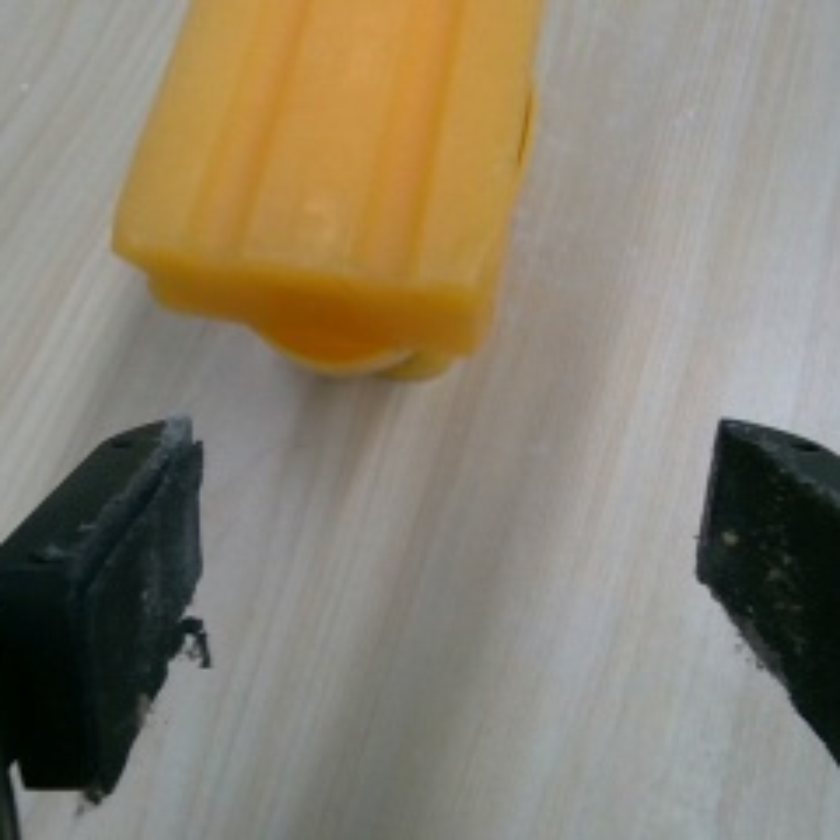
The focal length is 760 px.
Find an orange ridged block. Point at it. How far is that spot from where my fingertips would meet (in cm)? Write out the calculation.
Where the fingertips would meet: pixel (450, 470), depth ≈ 11.4 cm
Orange ridged block: pixel (316, 208), depth ≈ 13.2 cm
Ahead = object depth − fingertip depth = 13.2 − 11.4 = 1.8 cm
Right of the fingertips ≈ -2.2 cm
Down from the fingertips ≈ -4.4 cm
Distance = √(ahead² + right² + down²) = √(1.8² + (-2.2)² + (-4.4)²) = 5.2 cm
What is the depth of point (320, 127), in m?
0.137
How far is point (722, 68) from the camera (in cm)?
24.2
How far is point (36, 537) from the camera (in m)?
0.071
